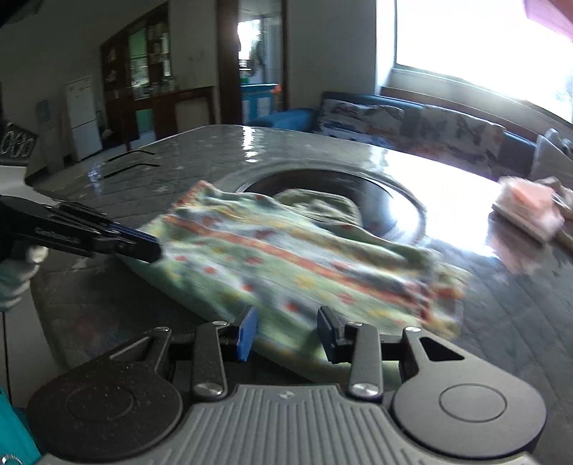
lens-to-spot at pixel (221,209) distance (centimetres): 28.6
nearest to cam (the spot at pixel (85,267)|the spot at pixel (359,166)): spot at pixel (85,267)
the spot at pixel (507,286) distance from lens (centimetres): 21.2
